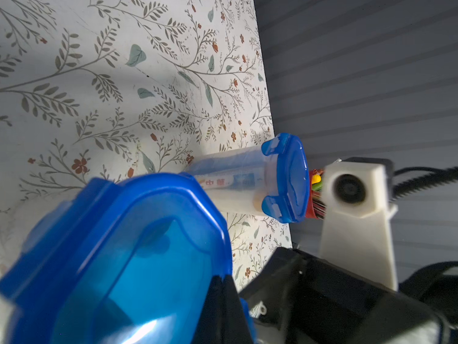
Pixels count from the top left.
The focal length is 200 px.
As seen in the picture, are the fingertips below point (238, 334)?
no
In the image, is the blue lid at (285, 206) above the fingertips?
yes
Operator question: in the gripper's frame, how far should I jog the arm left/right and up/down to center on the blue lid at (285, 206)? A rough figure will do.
right by 6 centimetres, down by 3 centimetres
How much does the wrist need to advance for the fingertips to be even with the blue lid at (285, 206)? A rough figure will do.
9 centimetres
